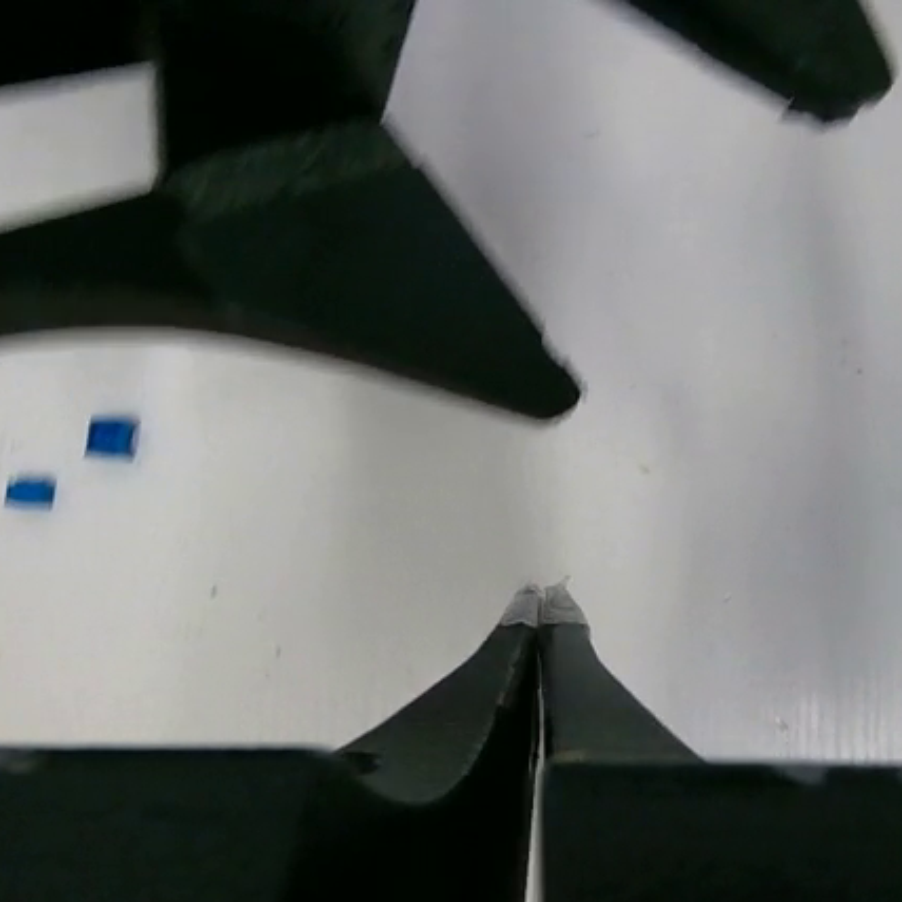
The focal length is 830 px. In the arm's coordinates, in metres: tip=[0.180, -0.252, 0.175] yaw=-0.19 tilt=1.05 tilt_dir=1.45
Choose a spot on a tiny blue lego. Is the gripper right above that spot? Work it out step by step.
Tiny blue lego: pixel (112, 433)
Going straight down, the gripper lands at: (613, 631)
Gap right in the picture ≈ -0.209 m
Gap up in the picture ≈ 0.079 m
Picture right, in the arm's axes = (cos(yaw), sin(yaw)) = (cos(-0.19), sin(-0.19)) = (0.982, -0.189)
Picture up, in the arm's axes = (-sin(yaw), cos(yaw)) = (0.189, 0.982)
Move = gap right × picture right + gap up × picture up = -0.209 × (0.982, -0.189) + 0.079 × (0.189, 0.982) = (-0.190, 0.117) m
Target = tip + move = (0.180, -0.252) + (-0.190, 0.117) = (-0.010, -0.135) m
Length of the move = √((-0.190)² + 0.117²) = 0.223 m
Lined up (within 0.02 m)? 0.223 ≥ 0.02, so no
